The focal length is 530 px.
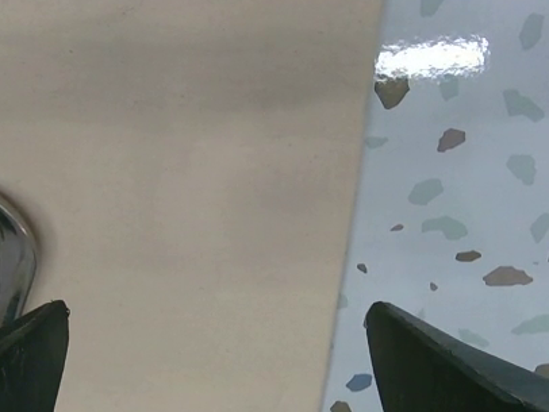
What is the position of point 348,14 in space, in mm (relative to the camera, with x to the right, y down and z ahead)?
(25, -65, 191)

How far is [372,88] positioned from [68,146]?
12.3 centimetres

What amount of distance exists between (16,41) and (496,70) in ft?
0.576

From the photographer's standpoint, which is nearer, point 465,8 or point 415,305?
point 465,8

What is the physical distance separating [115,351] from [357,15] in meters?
0.203

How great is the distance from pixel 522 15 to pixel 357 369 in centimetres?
18.1

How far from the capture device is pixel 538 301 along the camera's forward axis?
0.845 ft

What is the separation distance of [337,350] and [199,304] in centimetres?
7.7

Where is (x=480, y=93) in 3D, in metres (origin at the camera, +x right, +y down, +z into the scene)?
(0.075, -0.041, 0.207)

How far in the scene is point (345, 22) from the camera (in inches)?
7.58

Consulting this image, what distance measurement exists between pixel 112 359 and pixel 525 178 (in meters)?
0.219

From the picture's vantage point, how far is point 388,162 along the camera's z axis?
0.729 ft

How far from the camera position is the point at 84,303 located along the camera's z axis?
10.21 inches

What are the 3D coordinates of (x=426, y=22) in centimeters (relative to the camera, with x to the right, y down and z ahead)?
(5.2, -6.3, 19.4)

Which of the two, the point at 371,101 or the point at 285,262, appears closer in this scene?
the point at 371,101

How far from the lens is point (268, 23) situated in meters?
0.192

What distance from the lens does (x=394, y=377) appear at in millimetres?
127

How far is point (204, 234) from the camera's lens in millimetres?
238

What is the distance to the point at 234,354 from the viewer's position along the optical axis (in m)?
0.276

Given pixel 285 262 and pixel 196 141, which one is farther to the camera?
pixel 285 262

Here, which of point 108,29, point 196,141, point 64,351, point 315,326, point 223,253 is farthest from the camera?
point 315,326

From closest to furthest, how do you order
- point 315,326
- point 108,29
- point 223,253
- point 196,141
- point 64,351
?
1. point 64,351
2. point 108,29
3. point 196,141
4. point 223,253
5. point 315,326

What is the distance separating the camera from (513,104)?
20.9cm
